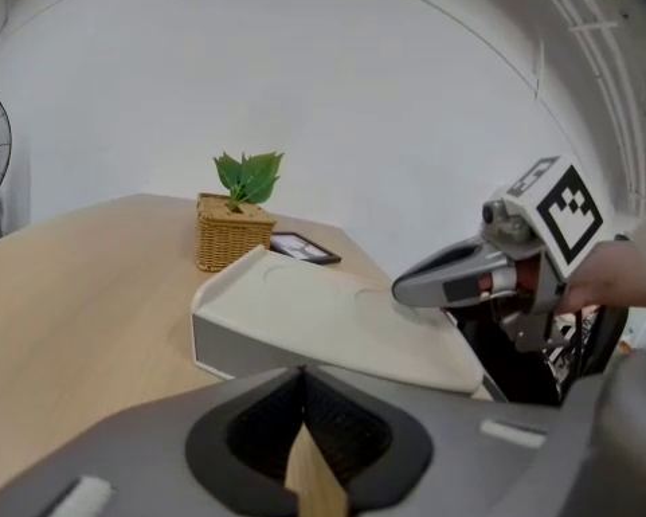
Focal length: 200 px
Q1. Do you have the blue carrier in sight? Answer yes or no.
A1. no

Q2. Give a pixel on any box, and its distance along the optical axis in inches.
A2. (318, 320), 6.4 inches

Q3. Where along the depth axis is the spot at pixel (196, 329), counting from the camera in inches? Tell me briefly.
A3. Relative to the camera, the spot at pixel (196, 329) sits at a depth of 5.2 inches.

